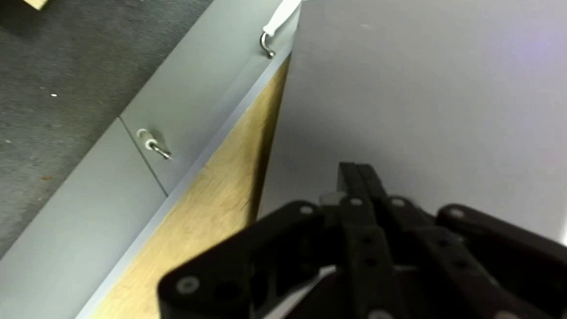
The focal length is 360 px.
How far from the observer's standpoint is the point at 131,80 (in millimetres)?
1117

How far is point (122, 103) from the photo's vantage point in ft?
3.681

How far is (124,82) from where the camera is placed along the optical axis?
1.109 m

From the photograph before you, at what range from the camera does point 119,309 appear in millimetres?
379

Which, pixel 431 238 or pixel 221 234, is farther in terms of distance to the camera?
pixel 221 234

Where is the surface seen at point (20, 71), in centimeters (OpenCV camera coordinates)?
(-71.8, -24.1, 97.5)

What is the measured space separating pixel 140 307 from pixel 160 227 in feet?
0.304

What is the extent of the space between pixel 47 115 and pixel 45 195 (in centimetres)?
24.7

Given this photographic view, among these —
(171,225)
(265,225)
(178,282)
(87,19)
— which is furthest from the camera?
(87,19)

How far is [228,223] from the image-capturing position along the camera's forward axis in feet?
1.371

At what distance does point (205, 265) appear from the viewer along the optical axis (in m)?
0.093

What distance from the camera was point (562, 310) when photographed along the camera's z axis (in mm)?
97

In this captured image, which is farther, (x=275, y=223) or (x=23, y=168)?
(x=23, y=168)

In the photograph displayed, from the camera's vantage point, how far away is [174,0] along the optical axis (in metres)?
1.118

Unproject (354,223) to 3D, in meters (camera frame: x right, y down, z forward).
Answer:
(0.022, 0.020, 0.109)

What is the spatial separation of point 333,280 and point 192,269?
0.120 feet

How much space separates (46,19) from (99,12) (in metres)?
0.135
